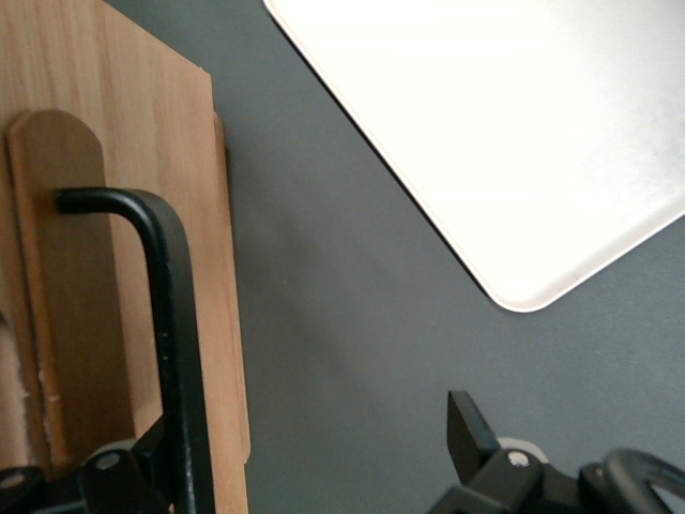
1. Which object has the greater depth, the point at (x=173, y=216) or the point at (x=643, y=197)? Format: JSON
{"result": "point at (x=643, y=197)"}
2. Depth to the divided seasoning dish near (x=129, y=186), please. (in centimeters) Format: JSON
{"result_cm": null}
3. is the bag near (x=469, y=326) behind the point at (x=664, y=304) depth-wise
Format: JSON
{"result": null}
